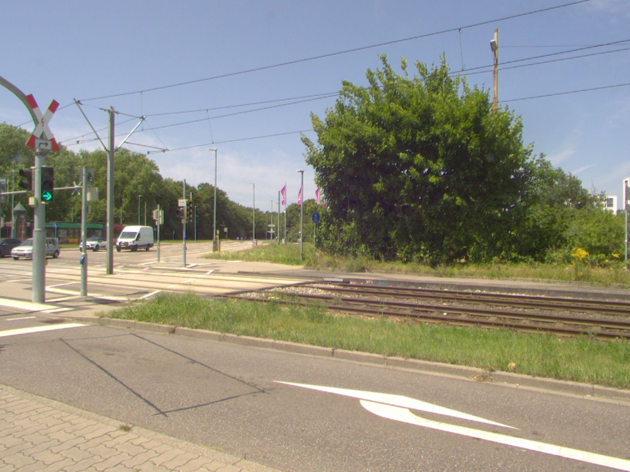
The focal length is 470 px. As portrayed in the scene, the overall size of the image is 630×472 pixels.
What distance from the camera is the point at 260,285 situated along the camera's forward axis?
651 inches

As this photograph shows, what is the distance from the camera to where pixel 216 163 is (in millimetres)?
39469

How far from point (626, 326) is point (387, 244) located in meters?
16.1

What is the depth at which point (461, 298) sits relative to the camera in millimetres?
13325

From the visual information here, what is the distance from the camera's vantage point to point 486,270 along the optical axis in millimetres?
21472

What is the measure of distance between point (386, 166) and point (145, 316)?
17799 millimetres

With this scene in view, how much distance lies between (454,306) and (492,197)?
11.4 m

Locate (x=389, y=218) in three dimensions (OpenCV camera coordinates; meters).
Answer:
(3.96, -0.90, 24.91)

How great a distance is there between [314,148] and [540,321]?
18.4m

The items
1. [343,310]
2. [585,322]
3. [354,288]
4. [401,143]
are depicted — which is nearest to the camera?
[585,322]

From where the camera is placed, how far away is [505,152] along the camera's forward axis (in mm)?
21236

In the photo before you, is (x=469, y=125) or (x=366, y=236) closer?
(x=469, y=125)

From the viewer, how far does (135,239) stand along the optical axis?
50531 mm

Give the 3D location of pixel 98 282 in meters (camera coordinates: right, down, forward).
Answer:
(-7.75, 1.61, 17.00)

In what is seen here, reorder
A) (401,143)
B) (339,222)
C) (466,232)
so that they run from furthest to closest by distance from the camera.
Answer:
(339,222)
(401,143)
(466,232)

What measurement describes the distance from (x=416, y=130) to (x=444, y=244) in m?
5.59

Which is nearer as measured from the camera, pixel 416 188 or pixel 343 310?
pixel 343 310

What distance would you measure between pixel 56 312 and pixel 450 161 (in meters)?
17.6

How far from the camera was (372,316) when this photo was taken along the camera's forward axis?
35.9ft

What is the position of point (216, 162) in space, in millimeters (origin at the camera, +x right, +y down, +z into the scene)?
(-8262, -5950, 39443)

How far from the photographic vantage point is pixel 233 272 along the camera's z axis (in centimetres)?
2183

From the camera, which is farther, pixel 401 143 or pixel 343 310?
pixel 401 143

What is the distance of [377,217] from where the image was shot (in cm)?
2456
